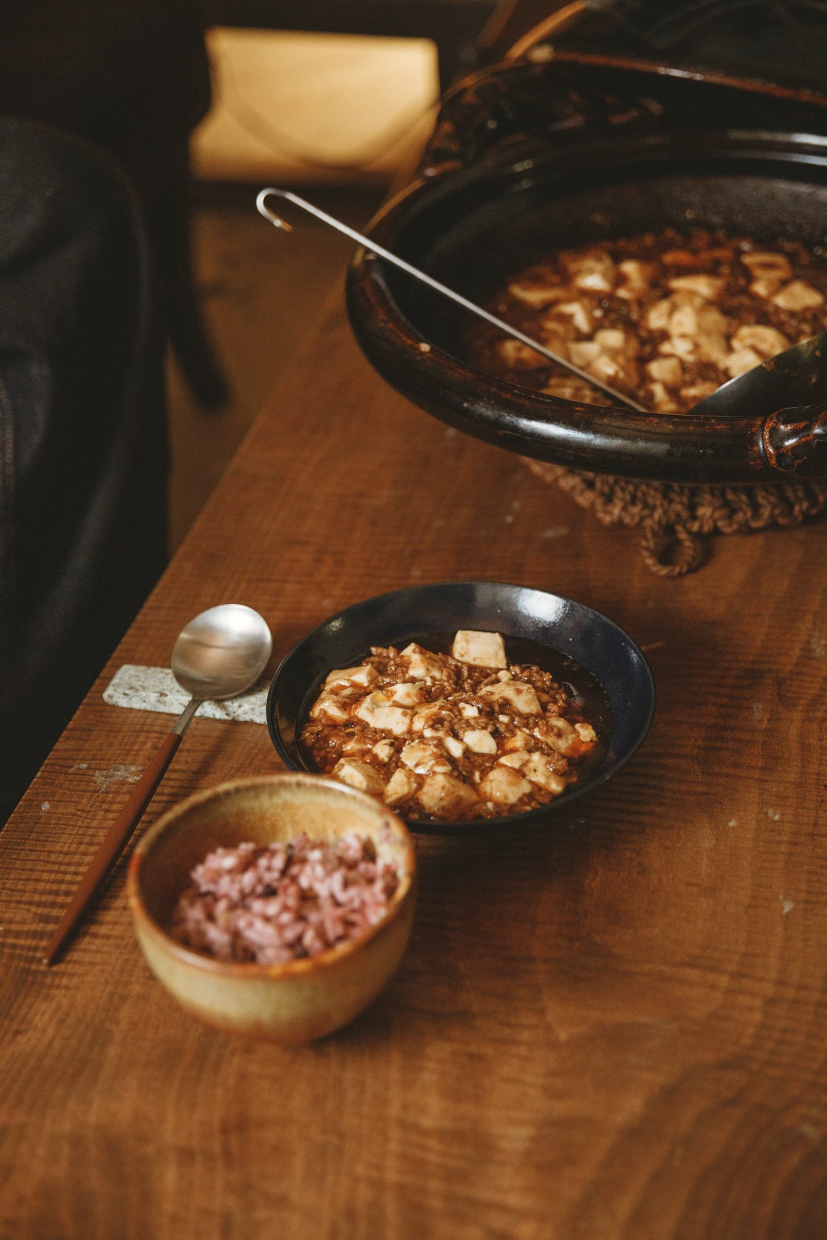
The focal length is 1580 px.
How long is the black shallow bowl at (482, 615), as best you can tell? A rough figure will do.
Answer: 7 inches.
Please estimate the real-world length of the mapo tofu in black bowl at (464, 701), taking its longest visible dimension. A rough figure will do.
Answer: 7 inches.
